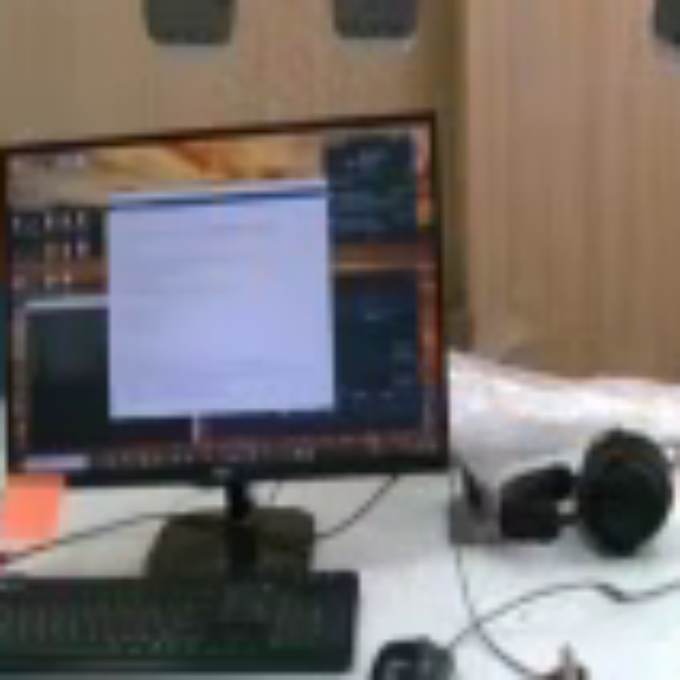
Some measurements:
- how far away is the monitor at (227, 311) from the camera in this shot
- Estimated at 41.1 in.
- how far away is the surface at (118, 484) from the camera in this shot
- Estimated at 41.5 in.
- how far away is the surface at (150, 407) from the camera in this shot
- Estimated at 41.4 in.
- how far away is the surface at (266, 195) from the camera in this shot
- Estimated at 41.0 in.
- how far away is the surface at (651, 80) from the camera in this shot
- Estimated at 99.6 in.
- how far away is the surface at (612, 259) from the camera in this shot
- Estimated at 100.8 in.
